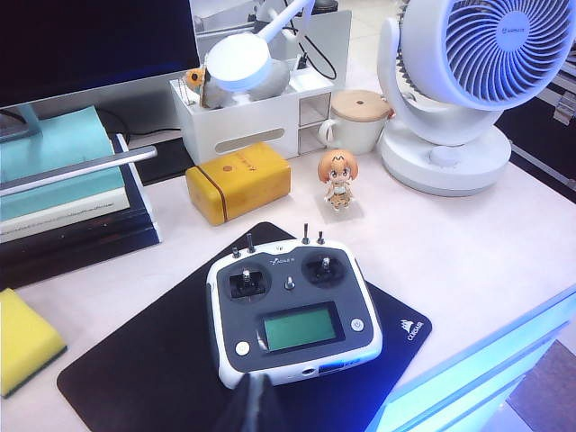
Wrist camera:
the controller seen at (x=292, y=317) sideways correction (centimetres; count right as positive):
0.4
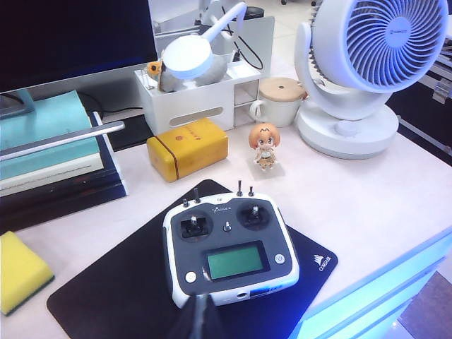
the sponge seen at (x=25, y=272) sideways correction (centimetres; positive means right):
-26.5
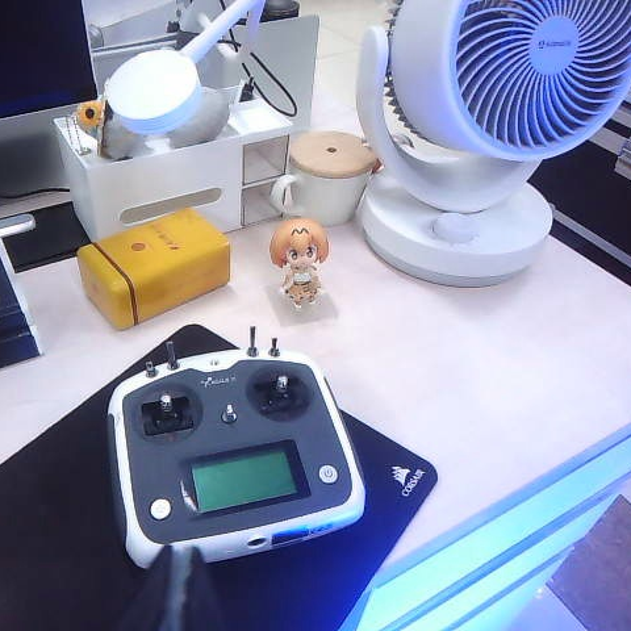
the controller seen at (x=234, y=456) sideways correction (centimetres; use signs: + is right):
0.4
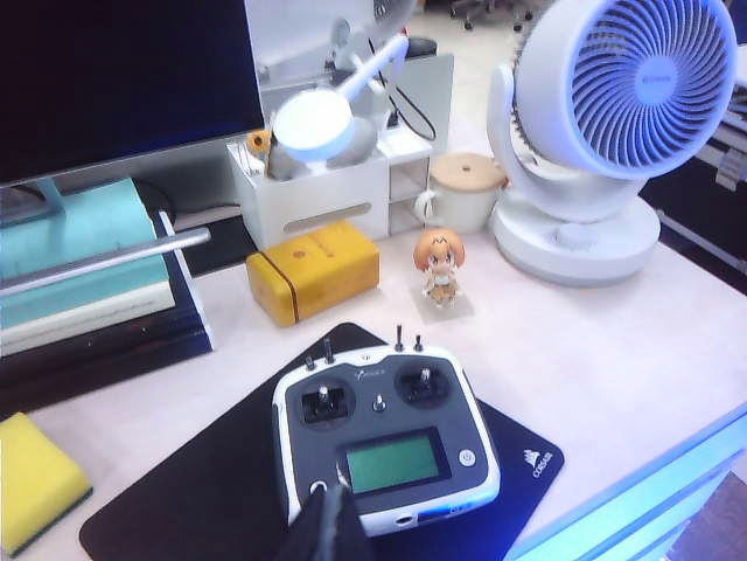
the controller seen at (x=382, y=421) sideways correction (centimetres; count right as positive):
0.6
